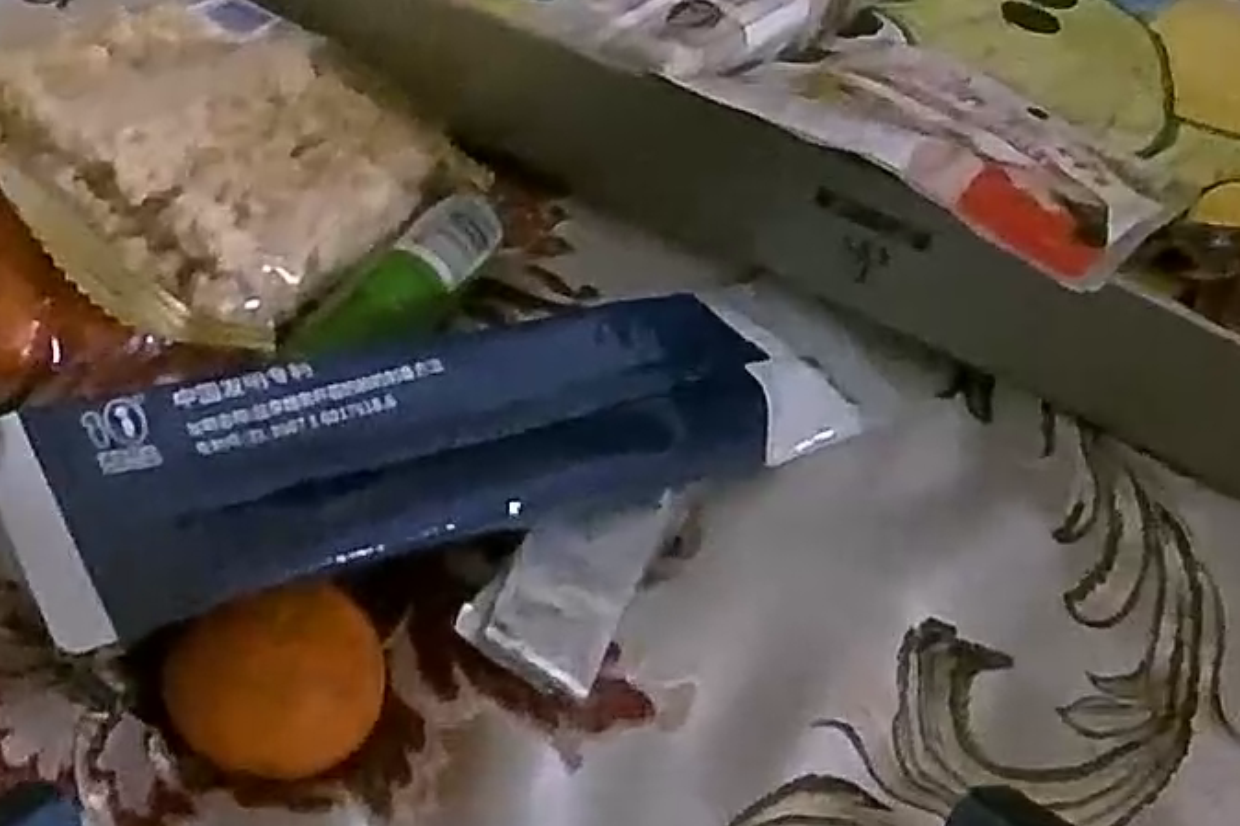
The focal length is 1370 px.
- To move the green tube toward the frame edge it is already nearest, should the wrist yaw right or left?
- Right.
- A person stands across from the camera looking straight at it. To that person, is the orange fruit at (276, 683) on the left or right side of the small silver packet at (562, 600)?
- Right.
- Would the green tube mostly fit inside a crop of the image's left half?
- Yes.
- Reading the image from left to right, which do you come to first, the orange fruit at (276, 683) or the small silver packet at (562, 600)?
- The orange fruit.
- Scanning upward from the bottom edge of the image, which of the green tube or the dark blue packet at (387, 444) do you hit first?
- The dark blue packet.
